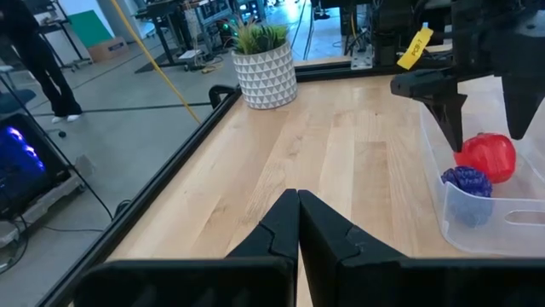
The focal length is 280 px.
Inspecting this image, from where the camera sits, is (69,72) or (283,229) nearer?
(283,229)

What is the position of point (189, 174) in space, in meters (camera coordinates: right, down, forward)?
(-0.147, 0.032, 0.475)

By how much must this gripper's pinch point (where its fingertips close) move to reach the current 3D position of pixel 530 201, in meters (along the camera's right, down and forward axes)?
(0.191, 0.017, 0.106)

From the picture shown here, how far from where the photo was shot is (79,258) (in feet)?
1.13

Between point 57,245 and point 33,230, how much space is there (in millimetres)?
323

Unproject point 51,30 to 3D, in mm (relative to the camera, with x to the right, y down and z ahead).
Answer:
(-3922, -2207, 4795)

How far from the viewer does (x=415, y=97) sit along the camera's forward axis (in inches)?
10.71

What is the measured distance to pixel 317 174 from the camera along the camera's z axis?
411mm

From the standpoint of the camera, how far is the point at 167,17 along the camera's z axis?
4.14 meters

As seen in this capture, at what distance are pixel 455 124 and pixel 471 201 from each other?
3.77 inches

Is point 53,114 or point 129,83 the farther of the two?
point 129,83

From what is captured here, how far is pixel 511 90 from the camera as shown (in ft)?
0.97

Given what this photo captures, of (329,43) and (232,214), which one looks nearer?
(232,214)

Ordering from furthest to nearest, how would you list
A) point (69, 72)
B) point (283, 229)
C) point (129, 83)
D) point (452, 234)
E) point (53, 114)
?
point (69, 72) → point (129, 83) → point (53, 114) → point (452, 234) → point (283, 229)

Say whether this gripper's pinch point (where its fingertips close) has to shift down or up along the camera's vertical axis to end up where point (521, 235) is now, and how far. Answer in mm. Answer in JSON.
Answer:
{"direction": "down", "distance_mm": 52}

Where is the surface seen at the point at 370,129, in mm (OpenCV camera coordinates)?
(168, -47, 480)

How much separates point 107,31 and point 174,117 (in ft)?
13.13

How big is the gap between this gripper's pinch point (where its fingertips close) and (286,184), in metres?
0.30

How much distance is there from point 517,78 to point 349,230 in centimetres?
33.5

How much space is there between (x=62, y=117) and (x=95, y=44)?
8.849 feet

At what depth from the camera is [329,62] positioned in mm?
756

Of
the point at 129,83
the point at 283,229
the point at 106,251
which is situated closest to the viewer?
the point at 283,229

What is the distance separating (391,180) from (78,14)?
6531 mm

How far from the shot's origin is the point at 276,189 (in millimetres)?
403

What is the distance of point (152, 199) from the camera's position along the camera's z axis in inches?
17.02

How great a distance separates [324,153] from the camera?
0.45 metres

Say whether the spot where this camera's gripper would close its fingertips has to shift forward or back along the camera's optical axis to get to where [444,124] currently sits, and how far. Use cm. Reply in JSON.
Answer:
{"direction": "forward", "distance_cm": 19.0}
